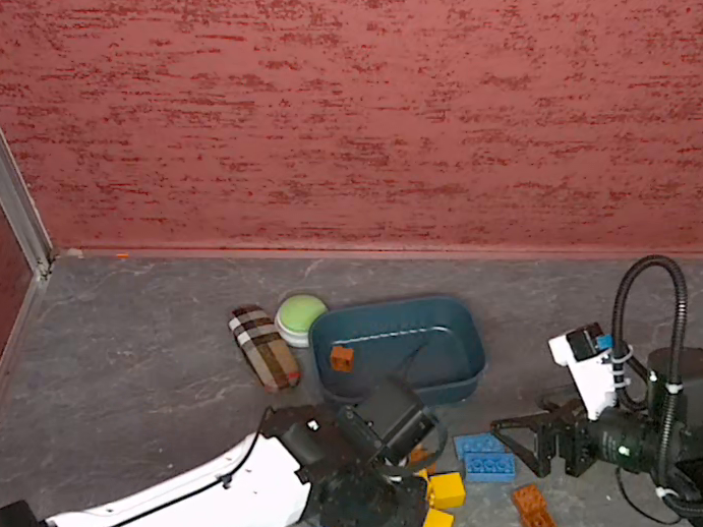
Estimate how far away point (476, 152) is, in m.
1.123
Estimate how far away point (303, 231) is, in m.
1.262
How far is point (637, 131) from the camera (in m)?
1.099
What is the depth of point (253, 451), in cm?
55.5
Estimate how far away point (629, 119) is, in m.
1.081
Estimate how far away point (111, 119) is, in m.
1.083
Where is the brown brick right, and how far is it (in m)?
(535, 508), 0.942 m
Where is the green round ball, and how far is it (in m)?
(293, 318), 1.122 m
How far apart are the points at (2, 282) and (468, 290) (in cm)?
74.5
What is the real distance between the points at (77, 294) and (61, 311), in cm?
3.9
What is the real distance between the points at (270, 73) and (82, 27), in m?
0.251
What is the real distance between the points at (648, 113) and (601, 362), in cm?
50.4
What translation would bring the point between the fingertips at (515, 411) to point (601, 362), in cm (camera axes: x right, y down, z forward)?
6.8, -6.0, -9.2
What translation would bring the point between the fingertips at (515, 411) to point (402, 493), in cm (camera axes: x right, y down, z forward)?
-13.4, 6.9, -10.8
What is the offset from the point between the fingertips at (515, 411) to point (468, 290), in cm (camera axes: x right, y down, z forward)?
0.1, -15.5, 37.3
